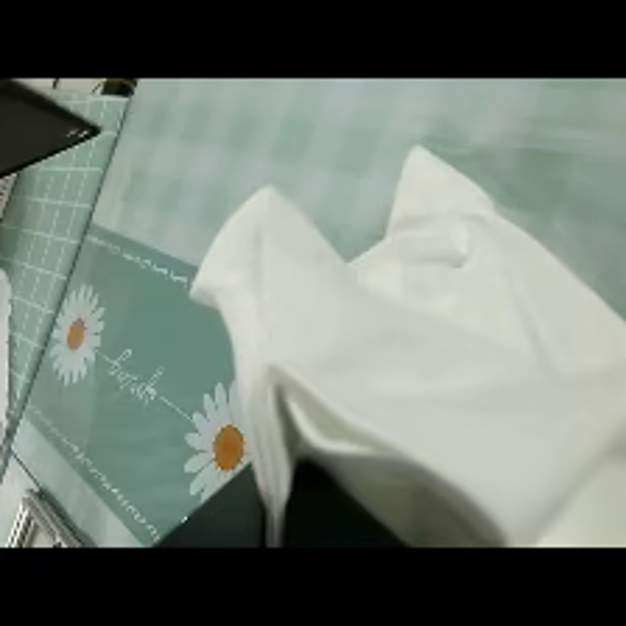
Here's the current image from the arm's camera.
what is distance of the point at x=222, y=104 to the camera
70.6 cm
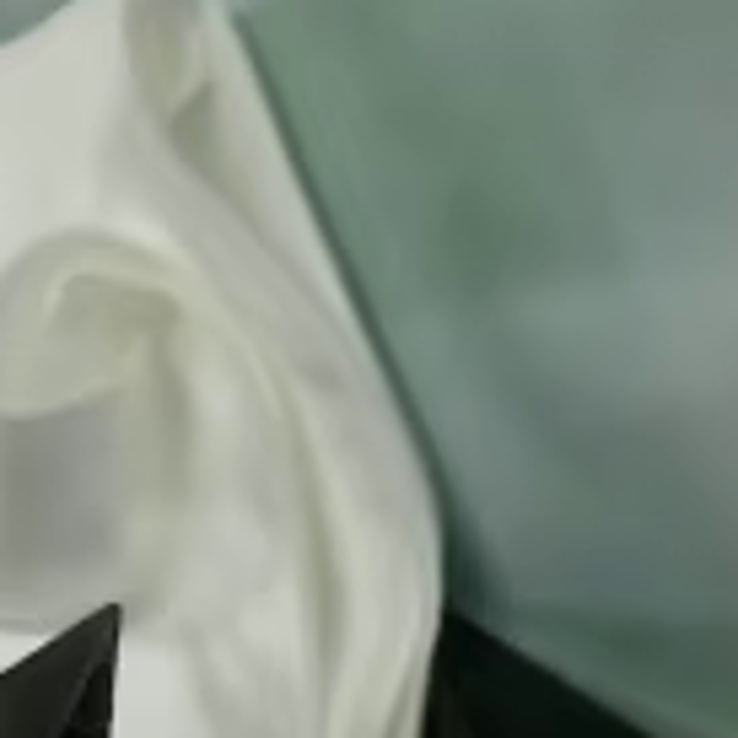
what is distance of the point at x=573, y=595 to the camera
16.8 cm
